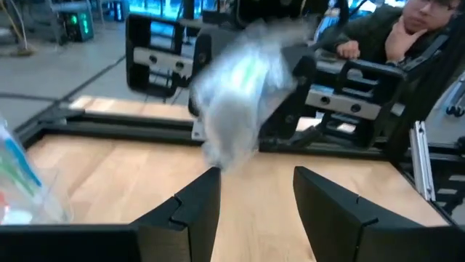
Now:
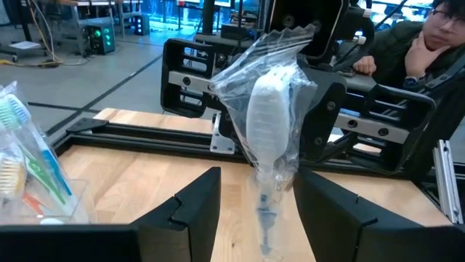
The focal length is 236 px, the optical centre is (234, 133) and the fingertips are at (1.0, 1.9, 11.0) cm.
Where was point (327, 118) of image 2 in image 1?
[297, 95]
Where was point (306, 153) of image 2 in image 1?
[278, 131]
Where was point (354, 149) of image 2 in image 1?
[328, 127]
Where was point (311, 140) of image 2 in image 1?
[282, 118]
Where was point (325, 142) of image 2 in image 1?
[297, 120]
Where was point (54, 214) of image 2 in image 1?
[22, 206]
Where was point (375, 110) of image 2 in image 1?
[347, 87]
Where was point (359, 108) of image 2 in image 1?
[332, 84]
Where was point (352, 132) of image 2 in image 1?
[325, 109]
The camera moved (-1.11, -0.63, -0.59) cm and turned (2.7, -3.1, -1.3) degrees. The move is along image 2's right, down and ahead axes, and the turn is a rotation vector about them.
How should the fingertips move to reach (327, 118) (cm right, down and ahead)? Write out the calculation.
Same point in image 1: (297, 95)
Lens distortion: small
With the camera's turn undone = (297, 95) rotated by (-2.7, 3.1, 1.3) degrees = (311, 107)
Shift in x = 311 - 327 = -16 px
Pixels from centre = 311 - 234 = 77 px
Depth = (focal length · move right - pixels from centre · move ahead) / shift = (236 · (-1.11) - 77 · (-0.59)) / (-16) = (-261.96 - (-45.43)) / (-16) = -216.53 / (-16) = 13.5 cm
Right of the camera = (x - centre x) · depth / focal length = (327 - 234) · 13.5 / 236 = 5.3 cm
Down from the camera = (y - centre y) · depth / focal length = (118 - 133) · 13.5 / 236 = -0.9 cm
Offset = (right, down, depth) - fingertips = (5.3, -0.9, 13.5) - (1.0, 1.9, 11.0) = (4.3, -2.8, 2.5) cm
Between the fingers? no
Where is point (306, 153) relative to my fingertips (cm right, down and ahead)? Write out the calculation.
Same point in image 1: (278, 131)
Lens distortion: small
With the camera's turn undone = (278, 131) rotated by (-2.7, 3.1, 1.3) degrees = (291, 143)
Shift in x = 291 - 306 = -15 px
Pixels from centre = 291 - 234 = 57 px
Depth = (focal length · move right - pixels from centre · move ahead) / shift = (236 · (-1.11) - 57 · (-0.59)) / (-15) = (-261.96 - (-33.63)) / (-15) = -228.33 / (-15) = 15.2 cm
Right of the camera = (x - centre x) · depth / focal length = (306 - 234) · 15.2 / 236 = 4.6 cm
Down from the camera = (y - centre y) · depth / focal length = (153 - 133) · 15.2 / 236 = 1.3 cm
Offset = (right, down, depth) - fingertips = (4.6, 1.3, 15.2) - (1.0, 1.9, 11.0) = (3.6, -0.6, 4.2) cm
Between the fingers? no
